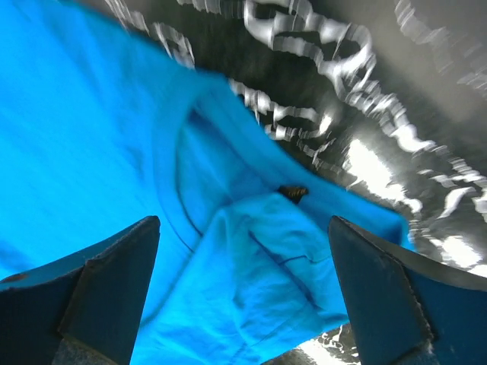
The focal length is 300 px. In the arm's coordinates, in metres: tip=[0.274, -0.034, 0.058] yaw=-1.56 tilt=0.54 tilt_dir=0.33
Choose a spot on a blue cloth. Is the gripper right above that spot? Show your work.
Blue cloth: pixel (117, 136)
Spot straight below the gripper: (259, 185)
Gap right in the image ≈ -0.097 m
Gap up in the image ≈ 0.031 m
Image right, in the arm's axes = (cos(yaw), sin(yaw)) = (cos(-1.56), sin(-1.56)) = (0.011, -1.000)
Image up, in the arm's axes = (-sin(yaw), cos(yaw)) = (1.000, 0.011)
Move = gap right * image right + gap up * image up = -0.097 * (0.011, -1.000) + 0.031 * (1.000, 0.011) = (0.030, 0.097) m
New position = tip + move = (0.274, -0.034) + (0.030, 0.097) = (0.304, 0.063) m
Distance to move = sqrt(0.030^2 + 0.097^2) = 0.102 m
Lined up (within 0.02 m)? 0.102 >= 0.02, so no
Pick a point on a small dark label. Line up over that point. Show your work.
Small dark label: pixel (293, 193)
Spot straight below the gripper: (259, 185)
Gap right in the image ≈ 0.023 m
Gap up in the image ≈ -0.004 m
Image right, in the arm's axes = (cos(yaw), sin(yaw)) = (cos(-1.56), sin(-1.56)) = (0.011, -1.000)
Image up, in the arm's axes = (-sin(yaw), cos(yaw)) = (1.000, 0.011)
Move = gap right * image right + gap up * image up = 0.023 * (0.011, -1.000) + (-0.004) * (1.000, 0.011) = (-0.004, -0.023) m
New position = tip + move = (0.274, -0.034) + (-0.004, -0.023) = (0.270, -0.057) m
Distance to move = sqrt((-0.004)^2 + (-0.023)^2) = 0.023 m
Lined up before the move (within 0.02 m)? 0.023 >= 0.02, so no
